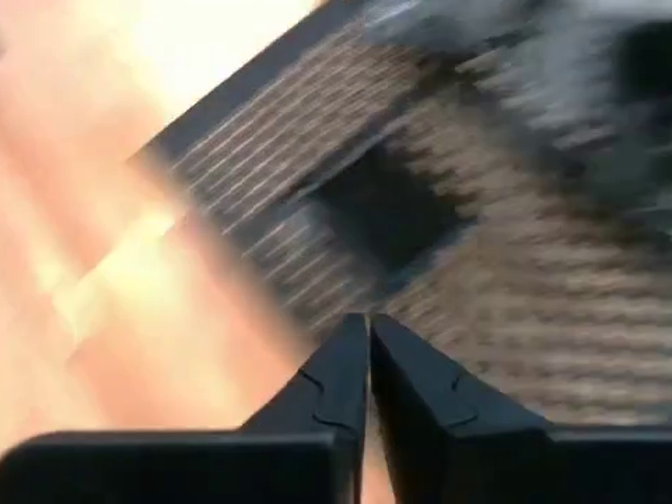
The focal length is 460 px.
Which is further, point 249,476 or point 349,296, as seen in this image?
point 349,296

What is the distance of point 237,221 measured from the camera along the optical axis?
0.221m

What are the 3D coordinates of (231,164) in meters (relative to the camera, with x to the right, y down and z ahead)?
(-0.053, -0.045, 0.231)

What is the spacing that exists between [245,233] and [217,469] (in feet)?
0.618

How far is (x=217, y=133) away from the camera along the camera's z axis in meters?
0.237

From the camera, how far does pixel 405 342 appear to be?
0.286ft

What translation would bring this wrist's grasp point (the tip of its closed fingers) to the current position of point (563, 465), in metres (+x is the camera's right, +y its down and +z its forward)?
(0.009, -0.002, -0.074)

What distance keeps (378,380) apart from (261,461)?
5.7 centimetres

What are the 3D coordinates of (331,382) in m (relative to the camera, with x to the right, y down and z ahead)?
(-0.001, 0.020, 0.069)

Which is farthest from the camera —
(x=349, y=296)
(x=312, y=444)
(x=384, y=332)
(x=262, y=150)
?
(x=262, y=150)

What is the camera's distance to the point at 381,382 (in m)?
0.087

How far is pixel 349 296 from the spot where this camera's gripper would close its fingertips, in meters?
0.095

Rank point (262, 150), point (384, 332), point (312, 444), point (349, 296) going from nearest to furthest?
point (312, 444)
point (384, 332)
point (349, 296)
point (262, 150)

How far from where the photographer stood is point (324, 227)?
0.702 ft

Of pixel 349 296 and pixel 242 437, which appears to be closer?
pixel 242 437

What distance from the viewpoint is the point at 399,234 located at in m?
0.209

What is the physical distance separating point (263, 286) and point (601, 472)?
18.3 cm

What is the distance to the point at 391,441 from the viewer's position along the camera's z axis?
3.27 inches

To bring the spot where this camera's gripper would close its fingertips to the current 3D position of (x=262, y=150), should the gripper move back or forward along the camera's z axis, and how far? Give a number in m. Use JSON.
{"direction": "forward", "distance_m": 0.121}

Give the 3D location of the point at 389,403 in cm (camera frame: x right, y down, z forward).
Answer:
(1.0, 2.8, 8.3)

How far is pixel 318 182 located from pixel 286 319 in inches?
2.66

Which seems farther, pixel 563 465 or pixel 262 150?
pixel 262 150

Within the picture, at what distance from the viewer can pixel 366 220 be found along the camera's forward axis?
0.212 meters

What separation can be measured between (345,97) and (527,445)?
21.8 centimetres

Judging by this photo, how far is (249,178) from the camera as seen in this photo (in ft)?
0.745

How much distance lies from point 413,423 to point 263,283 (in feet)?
0.491
